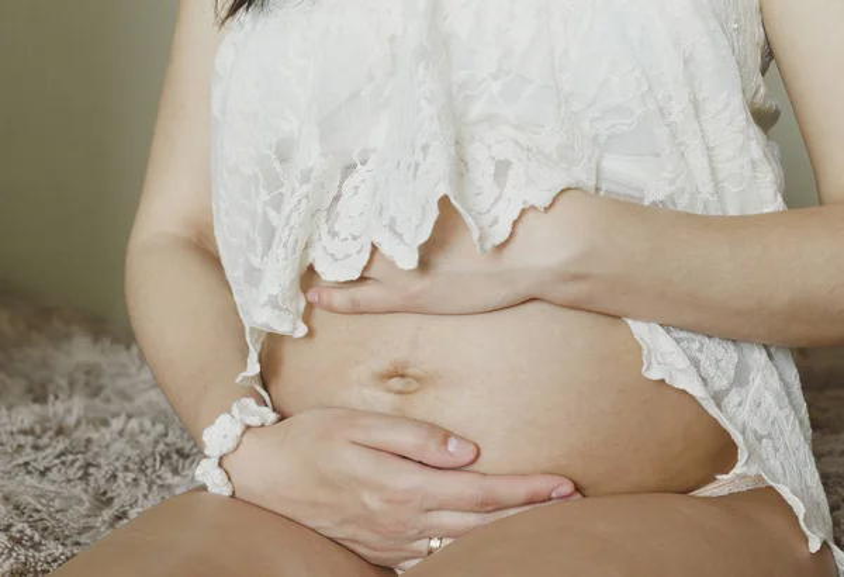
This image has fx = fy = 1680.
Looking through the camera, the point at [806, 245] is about 773 mm away.
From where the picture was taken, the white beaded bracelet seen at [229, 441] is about 825 mm away.
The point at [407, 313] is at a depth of 804 mm.
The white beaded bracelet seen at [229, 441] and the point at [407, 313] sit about 110 mm from each other.
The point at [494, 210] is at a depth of 770 mm.
